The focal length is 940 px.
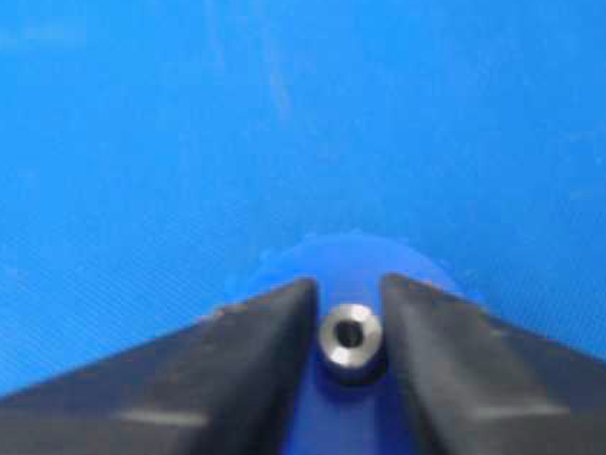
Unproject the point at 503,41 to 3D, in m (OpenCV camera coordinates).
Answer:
(0.055, -0.051, 0.255)

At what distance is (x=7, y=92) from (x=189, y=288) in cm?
7.4

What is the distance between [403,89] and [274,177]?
43 mm

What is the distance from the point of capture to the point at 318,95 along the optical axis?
24.6 cm

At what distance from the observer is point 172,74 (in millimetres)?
249

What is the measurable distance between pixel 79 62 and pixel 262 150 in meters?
0.06

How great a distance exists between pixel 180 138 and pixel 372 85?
52mm

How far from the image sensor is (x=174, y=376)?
105 mm

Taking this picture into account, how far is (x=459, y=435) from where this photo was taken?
0.326 feet

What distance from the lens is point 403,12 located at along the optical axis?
0.26 m

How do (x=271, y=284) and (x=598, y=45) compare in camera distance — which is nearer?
(x=271, y=284)

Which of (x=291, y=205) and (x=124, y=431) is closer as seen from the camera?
(x=124, y=431)

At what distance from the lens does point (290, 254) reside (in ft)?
0.58

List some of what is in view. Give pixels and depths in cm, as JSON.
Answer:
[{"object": "small gear", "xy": [351, 445], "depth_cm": 15.9}, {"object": "shaft", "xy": [350, 337], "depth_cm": 15.7}]

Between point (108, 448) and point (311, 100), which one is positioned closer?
point (108, 448)

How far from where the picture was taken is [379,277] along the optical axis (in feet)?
0.57

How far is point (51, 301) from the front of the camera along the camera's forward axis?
0.716ft

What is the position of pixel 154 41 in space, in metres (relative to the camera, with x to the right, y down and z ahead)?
(-0.039, -0.050, 0.254)
